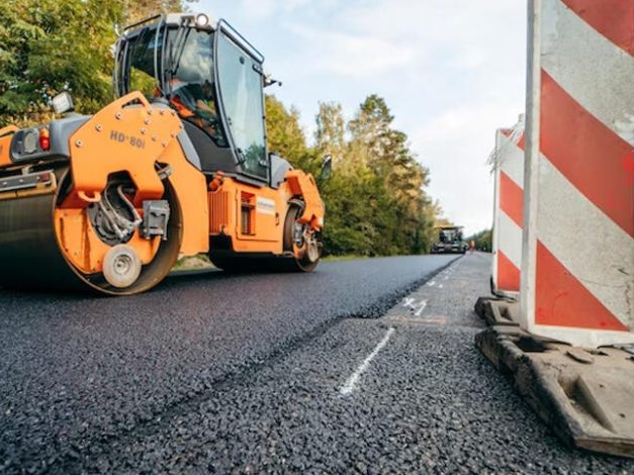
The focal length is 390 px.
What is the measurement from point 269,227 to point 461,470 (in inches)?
193

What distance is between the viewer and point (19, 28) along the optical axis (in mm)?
5449

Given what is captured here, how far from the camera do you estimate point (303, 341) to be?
206 centimetres

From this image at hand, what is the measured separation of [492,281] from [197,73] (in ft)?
13.0

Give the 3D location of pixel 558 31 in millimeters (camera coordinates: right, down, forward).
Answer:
(902, -774, 1523)

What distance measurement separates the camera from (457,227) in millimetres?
35954

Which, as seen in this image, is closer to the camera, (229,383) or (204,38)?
(229,383)

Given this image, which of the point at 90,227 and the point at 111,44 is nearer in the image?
the point at 90,227

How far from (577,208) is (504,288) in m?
1.84

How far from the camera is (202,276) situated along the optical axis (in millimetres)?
5523

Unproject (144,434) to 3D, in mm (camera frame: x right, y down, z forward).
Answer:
(-469, 531, 1009)

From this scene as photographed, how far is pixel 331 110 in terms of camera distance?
25831 mm

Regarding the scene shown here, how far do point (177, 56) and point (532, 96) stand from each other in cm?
400

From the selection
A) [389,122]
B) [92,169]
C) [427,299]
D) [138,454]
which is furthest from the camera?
[389,122]

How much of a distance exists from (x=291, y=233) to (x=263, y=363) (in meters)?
4.73

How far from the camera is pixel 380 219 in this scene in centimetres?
2461

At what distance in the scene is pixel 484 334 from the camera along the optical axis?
6.29 ft

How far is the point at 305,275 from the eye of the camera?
6214 mm

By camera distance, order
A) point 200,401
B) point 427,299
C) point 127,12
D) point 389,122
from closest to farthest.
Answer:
point 200,401, point 427,299, point 127,12, point 389,122

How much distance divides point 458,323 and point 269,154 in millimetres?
4073

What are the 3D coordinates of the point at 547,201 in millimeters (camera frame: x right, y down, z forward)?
(873, -137, 1543)

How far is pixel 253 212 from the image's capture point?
529cm

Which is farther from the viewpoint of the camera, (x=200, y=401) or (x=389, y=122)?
(x=389, y=122)
